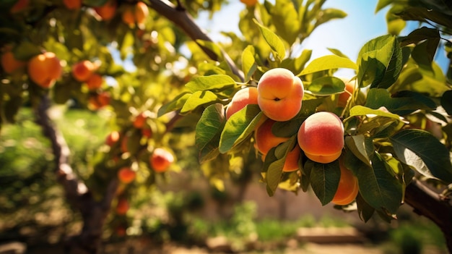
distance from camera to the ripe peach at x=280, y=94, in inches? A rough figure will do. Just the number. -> 17
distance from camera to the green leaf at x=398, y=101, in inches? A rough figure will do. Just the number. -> 18
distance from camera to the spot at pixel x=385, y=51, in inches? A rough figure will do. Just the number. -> 18
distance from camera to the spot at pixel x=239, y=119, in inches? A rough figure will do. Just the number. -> 18
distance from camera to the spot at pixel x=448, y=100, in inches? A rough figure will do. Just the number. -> 21
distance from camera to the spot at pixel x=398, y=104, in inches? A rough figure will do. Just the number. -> 18
